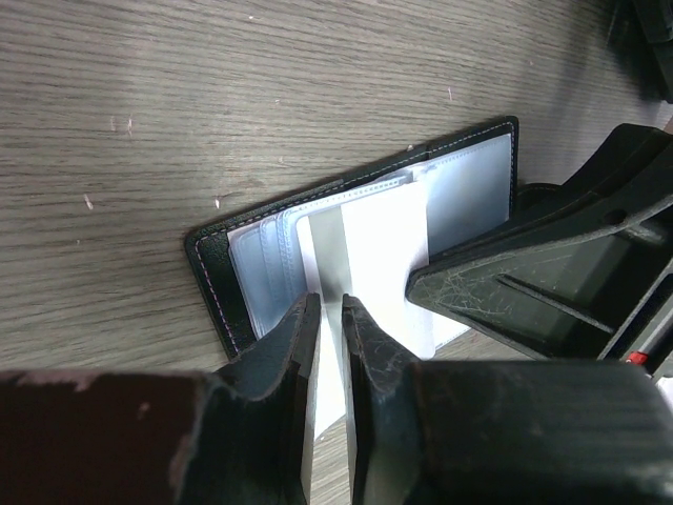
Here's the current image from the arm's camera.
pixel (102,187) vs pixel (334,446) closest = pixel (102,187)
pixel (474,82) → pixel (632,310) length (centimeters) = 10.9
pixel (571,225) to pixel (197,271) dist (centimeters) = 13.5
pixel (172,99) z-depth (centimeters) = 11.0
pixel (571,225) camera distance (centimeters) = 15.5
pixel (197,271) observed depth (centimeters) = 12.6
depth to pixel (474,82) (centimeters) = 17.4
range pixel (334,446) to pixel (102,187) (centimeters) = 15.6
